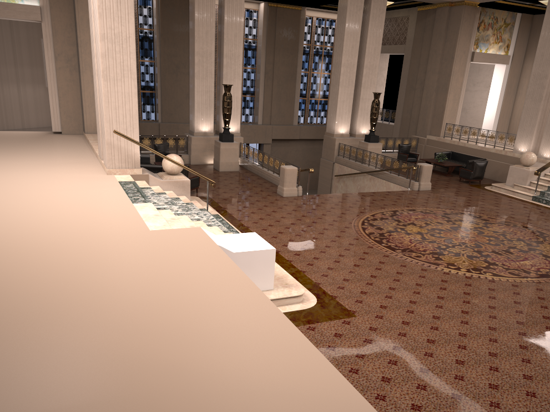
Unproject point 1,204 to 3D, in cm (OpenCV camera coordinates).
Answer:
(-447, -2, 806)

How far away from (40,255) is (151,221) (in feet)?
6.39

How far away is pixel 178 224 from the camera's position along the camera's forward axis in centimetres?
807

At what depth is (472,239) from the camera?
36.4 ft

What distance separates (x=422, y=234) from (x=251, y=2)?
58.3 feet

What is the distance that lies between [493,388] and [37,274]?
537 centimetres

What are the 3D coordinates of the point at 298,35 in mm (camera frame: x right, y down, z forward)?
(1199, -8466, 25693)

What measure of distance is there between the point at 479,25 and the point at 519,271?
628 inches

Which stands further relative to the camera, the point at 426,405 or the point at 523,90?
the point at 523,90

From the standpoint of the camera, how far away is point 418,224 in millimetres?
12065

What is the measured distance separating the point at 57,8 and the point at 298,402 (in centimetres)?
1534

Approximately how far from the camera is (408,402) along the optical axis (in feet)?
16.7

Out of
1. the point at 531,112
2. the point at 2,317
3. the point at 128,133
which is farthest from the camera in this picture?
the point at 531,112

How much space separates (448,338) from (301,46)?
21810 millimetres

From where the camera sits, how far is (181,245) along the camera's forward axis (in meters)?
6.68

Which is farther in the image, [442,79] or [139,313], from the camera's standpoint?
[442,79]

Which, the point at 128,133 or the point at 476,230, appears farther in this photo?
the point at 476,230

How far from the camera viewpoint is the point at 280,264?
8.86 m

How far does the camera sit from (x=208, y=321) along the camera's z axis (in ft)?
15.2

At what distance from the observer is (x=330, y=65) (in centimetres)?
2756

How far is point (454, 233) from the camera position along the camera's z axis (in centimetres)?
1147

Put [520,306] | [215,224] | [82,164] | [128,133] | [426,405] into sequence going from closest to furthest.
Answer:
[426,405], [520,306], [215,224], [128,133], [82,164]

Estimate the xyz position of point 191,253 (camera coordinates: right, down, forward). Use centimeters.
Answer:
(-110, 62, 641)
